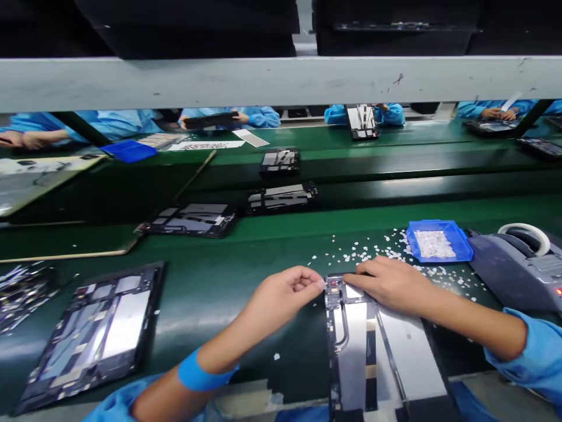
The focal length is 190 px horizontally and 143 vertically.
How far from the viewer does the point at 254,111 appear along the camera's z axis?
129.3 centimetres

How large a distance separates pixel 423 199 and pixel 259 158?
724mm

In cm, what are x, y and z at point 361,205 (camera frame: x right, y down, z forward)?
(26.0, -2.3, 57.4)

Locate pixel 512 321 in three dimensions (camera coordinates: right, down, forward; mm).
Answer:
(300, 199, 161)

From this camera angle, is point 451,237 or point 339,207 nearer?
point 451,237

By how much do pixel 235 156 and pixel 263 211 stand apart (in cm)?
47.3

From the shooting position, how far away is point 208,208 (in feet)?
2.340

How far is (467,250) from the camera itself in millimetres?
320

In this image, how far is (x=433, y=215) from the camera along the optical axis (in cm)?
47.0

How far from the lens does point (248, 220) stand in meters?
0.631

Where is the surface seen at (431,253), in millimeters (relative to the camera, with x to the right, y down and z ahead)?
(376, 145, 383)

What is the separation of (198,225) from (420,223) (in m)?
0.637

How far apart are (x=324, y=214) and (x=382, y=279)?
35.8 cm

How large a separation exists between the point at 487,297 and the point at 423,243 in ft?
0.652

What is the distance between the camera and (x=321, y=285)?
284 millimetres

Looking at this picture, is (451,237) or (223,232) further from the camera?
(223,232)

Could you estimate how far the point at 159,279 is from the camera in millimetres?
561

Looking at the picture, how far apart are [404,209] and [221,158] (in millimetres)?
850

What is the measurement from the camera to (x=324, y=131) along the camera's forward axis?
1.158 metres

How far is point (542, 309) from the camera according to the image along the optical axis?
22.9 centimetres
